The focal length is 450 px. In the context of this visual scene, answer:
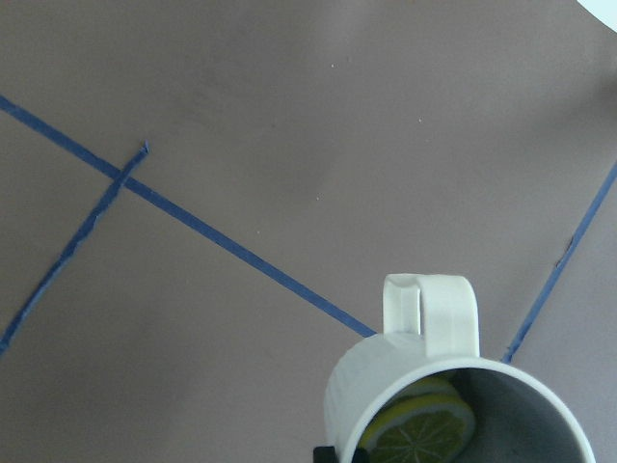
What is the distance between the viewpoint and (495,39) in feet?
1.41

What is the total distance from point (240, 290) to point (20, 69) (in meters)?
0.25

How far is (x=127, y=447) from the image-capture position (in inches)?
15.02

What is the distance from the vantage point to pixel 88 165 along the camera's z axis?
36.1 cm

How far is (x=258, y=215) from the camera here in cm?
39.3

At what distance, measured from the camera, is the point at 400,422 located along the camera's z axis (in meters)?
0.20

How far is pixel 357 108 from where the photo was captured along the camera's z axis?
1.331ft

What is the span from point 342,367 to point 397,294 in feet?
0.16

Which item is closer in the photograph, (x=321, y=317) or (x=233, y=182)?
(x=233, y=182)

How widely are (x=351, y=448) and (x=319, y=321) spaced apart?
0.24 meters

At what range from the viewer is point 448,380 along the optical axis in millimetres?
208

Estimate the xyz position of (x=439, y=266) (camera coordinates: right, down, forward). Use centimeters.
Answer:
(12.6, 3.2, 43.5)

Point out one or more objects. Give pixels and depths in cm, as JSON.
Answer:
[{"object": "lemon slice", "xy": [419, 426], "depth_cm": 20.1}]

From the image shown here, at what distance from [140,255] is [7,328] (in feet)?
0.38

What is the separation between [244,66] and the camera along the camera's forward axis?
1.253 ft

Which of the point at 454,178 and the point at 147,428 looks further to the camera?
the point at 454,178

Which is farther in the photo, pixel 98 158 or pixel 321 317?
pixel 321 317

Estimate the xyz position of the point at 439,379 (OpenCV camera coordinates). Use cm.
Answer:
(5.9, 6.6, 20.3)
